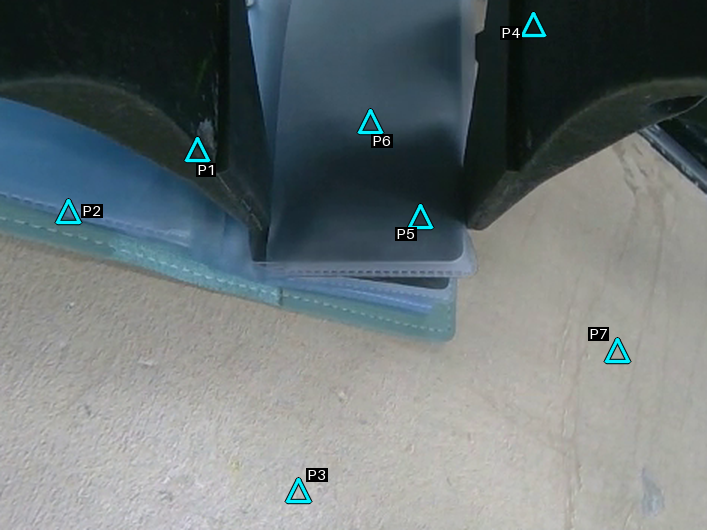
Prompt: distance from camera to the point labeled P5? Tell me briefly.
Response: 14.6 cm from the camera.

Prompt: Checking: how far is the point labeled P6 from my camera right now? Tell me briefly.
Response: Roughly 15.6 cm from the viewpoint.

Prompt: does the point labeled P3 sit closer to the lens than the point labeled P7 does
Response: yep

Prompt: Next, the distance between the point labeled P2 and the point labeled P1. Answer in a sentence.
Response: That's roughly 4.6 cm.

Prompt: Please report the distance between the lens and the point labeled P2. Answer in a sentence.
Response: It's 12.2 cm away.

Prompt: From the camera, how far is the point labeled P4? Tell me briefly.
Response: Depth: 8.5 cm.

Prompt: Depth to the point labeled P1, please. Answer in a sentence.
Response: The point labeled P1 sits about 9.2 cm away.

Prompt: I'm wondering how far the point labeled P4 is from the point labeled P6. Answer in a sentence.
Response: It comes to 7.5 cm.

